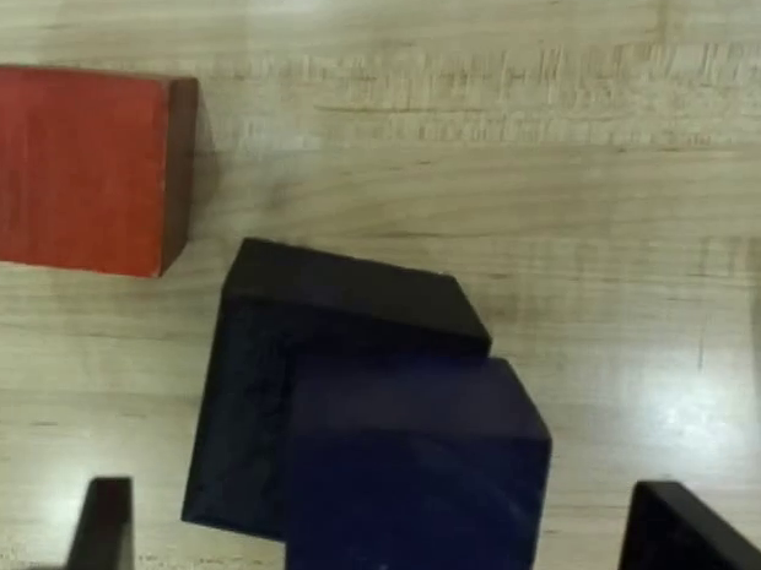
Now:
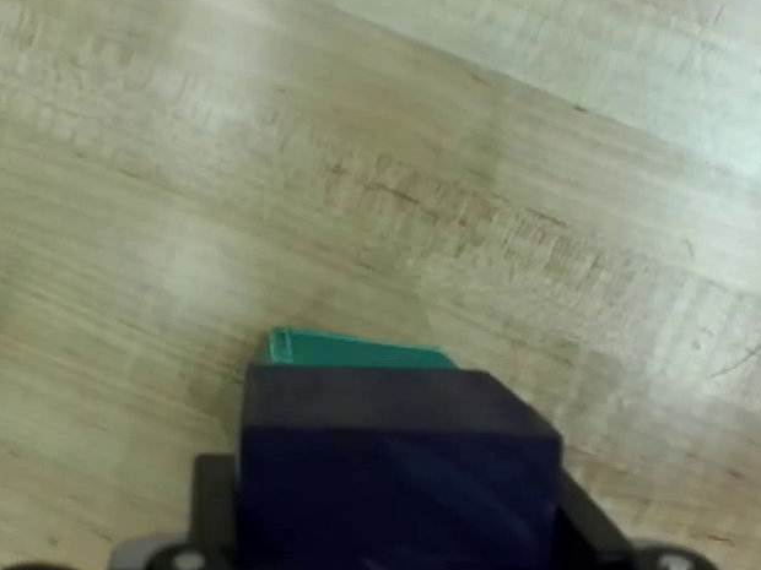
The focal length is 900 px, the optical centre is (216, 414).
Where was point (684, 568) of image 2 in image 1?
on the gripper
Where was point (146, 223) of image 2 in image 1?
[695, 184]
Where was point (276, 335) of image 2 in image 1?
out of view
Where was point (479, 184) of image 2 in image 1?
out of view
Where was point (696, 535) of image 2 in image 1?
out of view
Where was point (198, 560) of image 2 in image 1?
on the gripper
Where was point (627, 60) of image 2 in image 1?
out of view
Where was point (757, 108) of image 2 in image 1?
out of view
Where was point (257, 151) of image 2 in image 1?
out of view
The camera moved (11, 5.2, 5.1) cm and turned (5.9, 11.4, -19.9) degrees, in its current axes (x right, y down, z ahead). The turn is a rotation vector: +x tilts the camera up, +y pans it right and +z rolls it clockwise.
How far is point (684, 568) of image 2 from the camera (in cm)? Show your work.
Match in image 1: it moves with the camera, so can't triangulate
Depth ≈ 12.3 cm
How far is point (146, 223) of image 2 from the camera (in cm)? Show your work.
Match in image 1: (695, 184)
Lens distortion: small
Without the rotation = (695, 184) rotated by (-5.9, -11.4, 19.9) degrees = (512, 424)
Shift in x = 512 - 146 = 366 px
Pixels from centre = 512 - 216 = 296 px
Depth = (focal length * move right - pixels from centre * move ahead) / shift = (900 * 11 - 296 * 5.1) / 366 = (9900 - 1509.6) / 366 = 8390.4 / 366 = 22.9 cm
